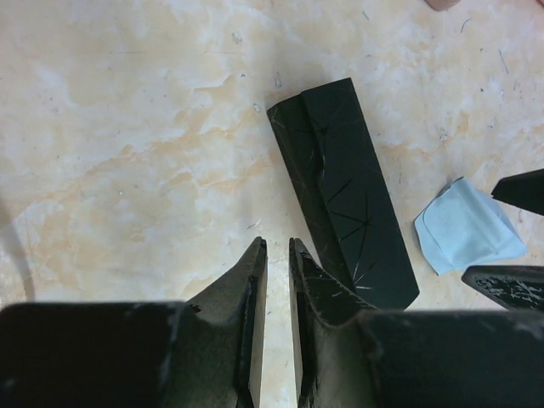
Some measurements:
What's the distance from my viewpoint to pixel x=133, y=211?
The depth is 201 mm.
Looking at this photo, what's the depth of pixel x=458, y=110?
Roughly 287 mm from the viewpoint.
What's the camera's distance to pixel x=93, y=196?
I'd say 193 mm.
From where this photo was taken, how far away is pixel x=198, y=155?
It's roughly 213 mm from the lens.
